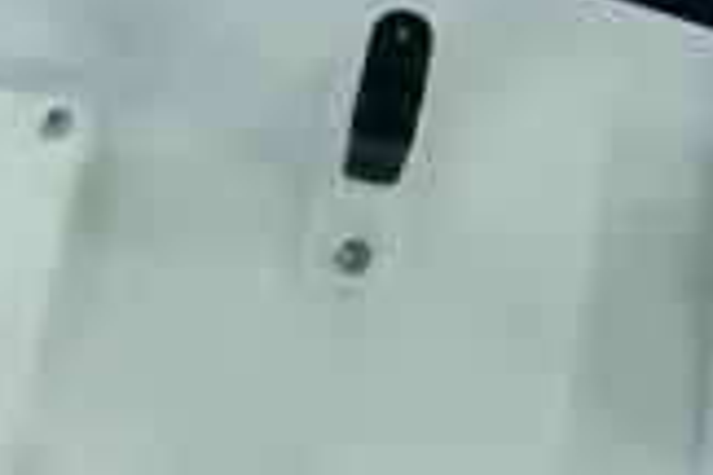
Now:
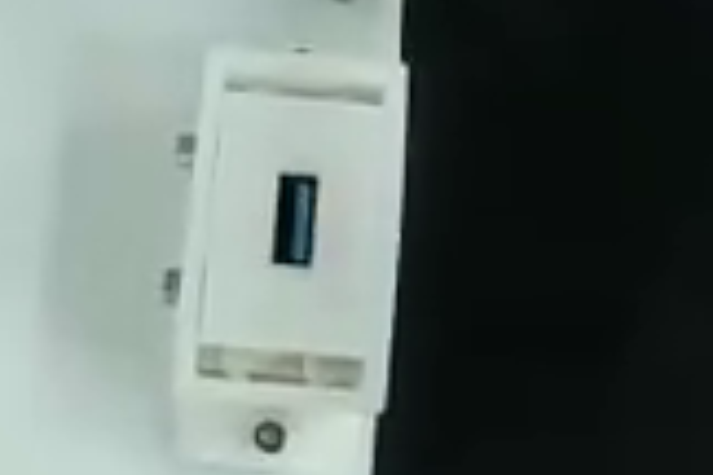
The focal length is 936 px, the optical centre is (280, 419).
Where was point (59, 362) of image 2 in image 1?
[593, 434]
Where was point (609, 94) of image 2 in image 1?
out of view
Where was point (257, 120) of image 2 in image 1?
out of view
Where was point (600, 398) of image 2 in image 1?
out of view
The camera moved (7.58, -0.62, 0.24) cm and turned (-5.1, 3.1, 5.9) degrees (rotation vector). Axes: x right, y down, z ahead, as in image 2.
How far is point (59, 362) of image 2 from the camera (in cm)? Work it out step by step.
In image 1: (593, 434)
Lens distortion: too large to triangulate
Depth: about 14.3 cm
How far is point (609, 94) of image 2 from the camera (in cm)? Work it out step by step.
In image 1: out of view, so can't triangulate
Depth: about 15.4 cm
